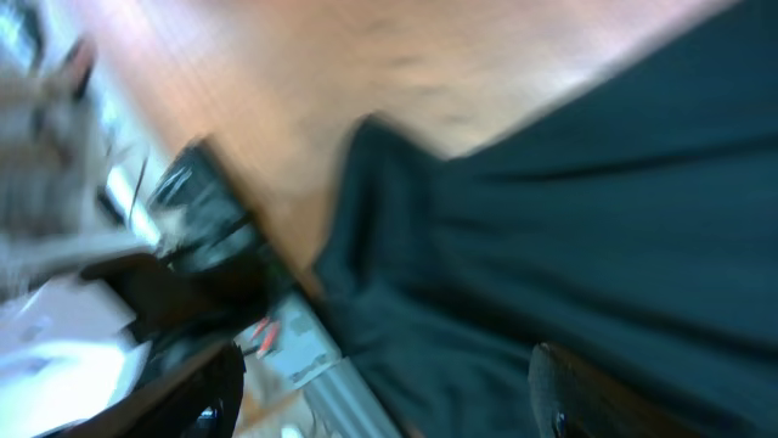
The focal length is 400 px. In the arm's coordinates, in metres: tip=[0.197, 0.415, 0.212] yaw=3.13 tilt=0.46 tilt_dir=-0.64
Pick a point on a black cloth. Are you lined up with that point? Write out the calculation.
Black cloth: pixel (585, 237)
Going straight down, the gripper lands at: (494, 220)
Error right in the picture ≈ 0.062 m
Error up in the picture ≈ -0.008 m
Picture right, in the arm's axes = (cos(yaw), sin(yaw)) = (cos(3.13), sin(3.13)) = (-1.000, 0.012)
Picture up, in the arm's axes = (-sin(yaw), cos(yaw)) = (-0.012, -1.000)
Move = error right * picture right + error up * picture up = 0.062 * (-1.000, 0.012) + (-0.008) * (-0.012, -1.000) = (-0.062, 0.009) m
New position = tip + move = (0.197, 0.415) + (-0.062, 0.009) = (0.135, 0.424) m
Distance to move = sqrt((-0.062)^2 + 0.009^2) = 0.063 m
Lined up (within 0.02 m)? 0.063 >= 0.02, so no
